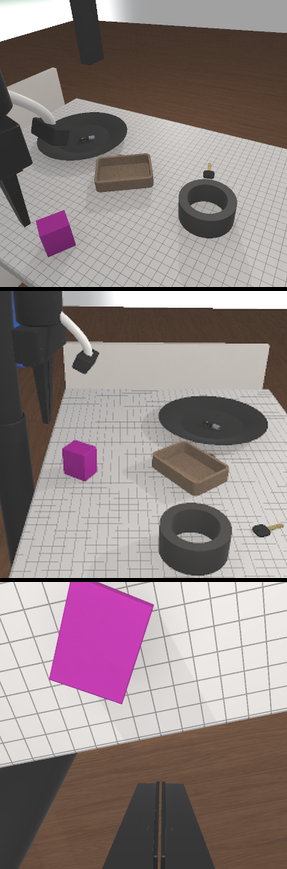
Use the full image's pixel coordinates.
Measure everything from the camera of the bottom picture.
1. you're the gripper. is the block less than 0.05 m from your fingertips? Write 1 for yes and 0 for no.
0
